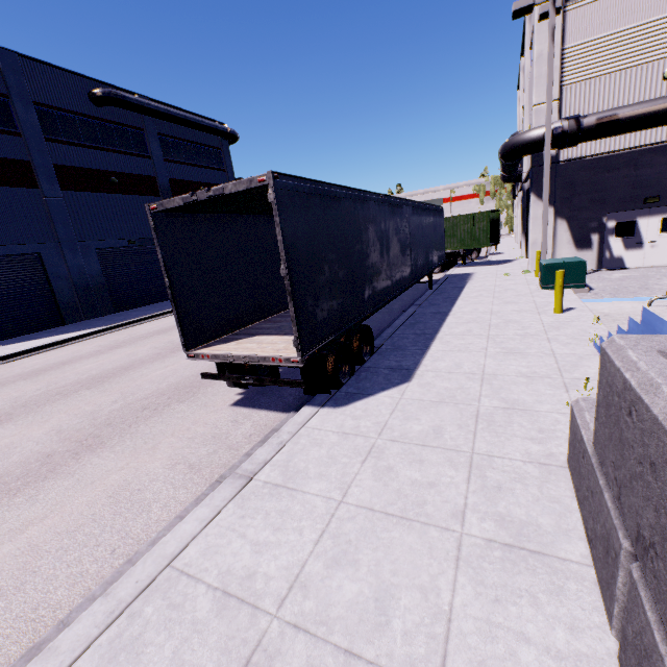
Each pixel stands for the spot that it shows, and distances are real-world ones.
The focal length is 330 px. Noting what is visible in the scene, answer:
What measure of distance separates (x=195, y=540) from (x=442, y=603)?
7.95 ft

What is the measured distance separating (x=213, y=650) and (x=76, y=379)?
10483 mm

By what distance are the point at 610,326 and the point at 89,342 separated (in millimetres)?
19725

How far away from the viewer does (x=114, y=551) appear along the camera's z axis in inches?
148

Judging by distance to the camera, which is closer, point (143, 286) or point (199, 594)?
point (199, 594)

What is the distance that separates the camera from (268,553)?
3168mm

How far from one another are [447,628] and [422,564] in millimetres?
505

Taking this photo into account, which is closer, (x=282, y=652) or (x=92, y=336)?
(x=282, y=652)

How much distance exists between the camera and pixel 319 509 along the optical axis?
3623 millimetres

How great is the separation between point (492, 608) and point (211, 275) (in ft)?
22.2

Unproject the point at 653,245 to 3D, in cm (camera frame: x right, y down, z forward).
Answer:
(1421, -391, 1479)

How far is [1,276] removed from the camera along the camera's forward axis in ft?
59.6

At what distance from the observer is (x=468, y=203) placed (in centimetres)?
6725

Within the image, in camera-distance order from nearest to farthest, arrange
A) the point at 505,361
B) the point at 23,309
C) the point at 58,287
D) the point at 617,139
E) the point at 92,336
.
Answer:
the point at 505,361, the point at 617,139, the point at 92,336, the point at 23,309, the point at 58,287

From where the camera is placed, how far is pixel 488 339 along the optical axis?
814 cm

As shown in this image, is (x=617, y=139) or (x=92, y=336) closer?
(x=617, y=139)

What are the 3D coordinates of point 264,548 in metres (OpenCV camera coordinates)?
(-0.67, 2.08, 3.23)

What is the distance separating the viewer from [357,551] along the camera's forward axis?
121 inches

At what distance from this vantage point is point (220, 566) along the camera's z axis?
3.11 meters

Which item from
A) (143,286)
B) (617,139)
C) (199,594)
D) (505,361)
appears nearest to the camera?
(199,594)

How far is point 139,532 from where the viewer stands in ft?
13.1

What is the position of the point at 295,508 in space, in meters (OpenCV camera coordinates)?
(-0.42, 1.93, 3.68)

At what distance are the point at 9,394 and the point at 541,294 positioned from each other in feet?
56.8
